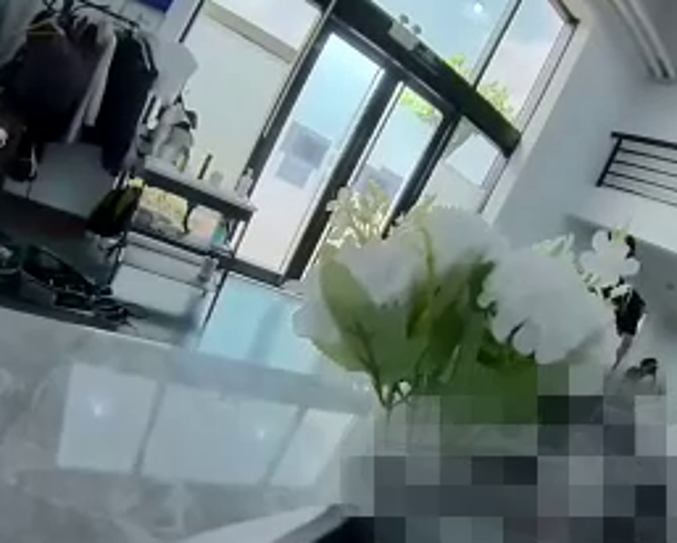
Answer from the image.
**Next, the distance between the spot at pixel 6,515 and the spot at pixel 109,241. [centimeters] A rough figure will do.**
roughly 268 cm

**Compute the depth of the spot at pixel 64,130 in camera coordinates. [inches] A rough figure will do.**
The depth is 80 in.

